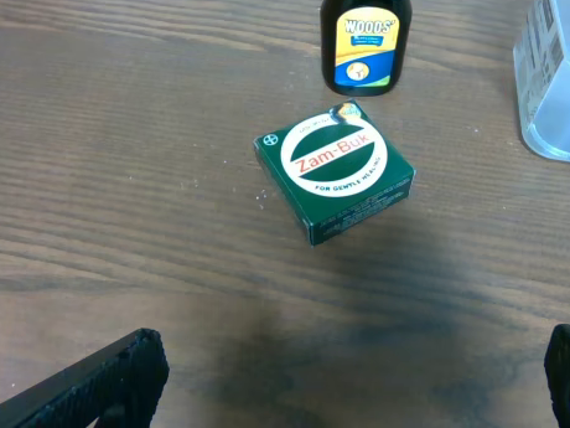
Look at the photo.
1. How much more must the gripper move forward for its fingers to be level with the bottle at <366, 6> in mm? Answer in JSON.
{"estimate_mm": 173}
2. How much more must the gripper move forward for its fingers to be level with the green Zam-Buk box at <341, 173> in mm? Answer in JSON.
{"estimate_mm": 125}
3. do i go right to grab the bottle at <366, 6>? Answer in JSON.
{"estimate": true}
